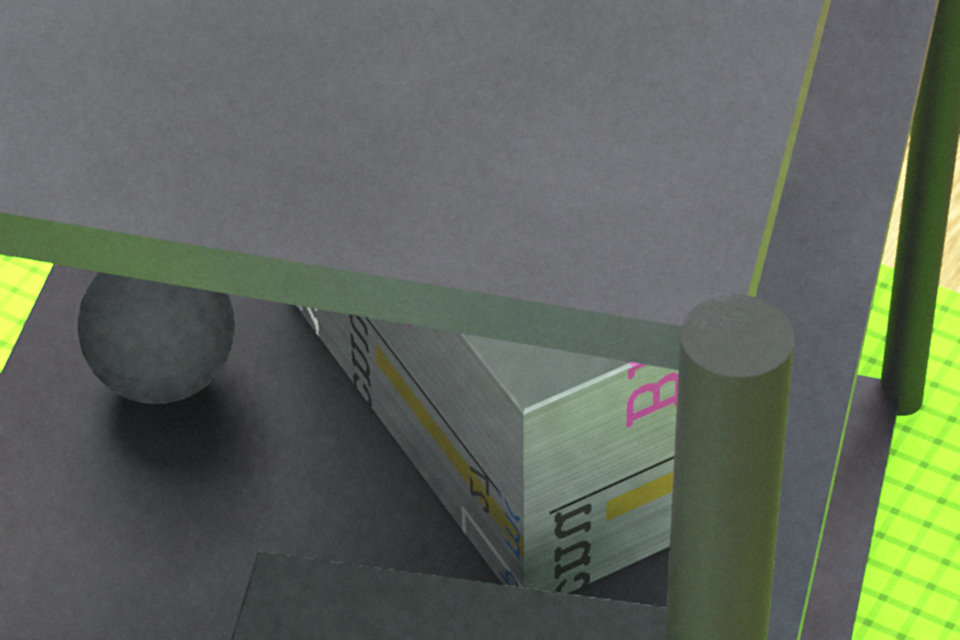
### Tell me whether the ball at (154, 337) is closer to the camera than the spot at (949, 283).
yep

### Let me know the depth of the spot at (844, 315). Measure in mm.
802

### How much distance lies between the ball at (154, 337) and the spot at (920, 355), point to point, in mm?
429

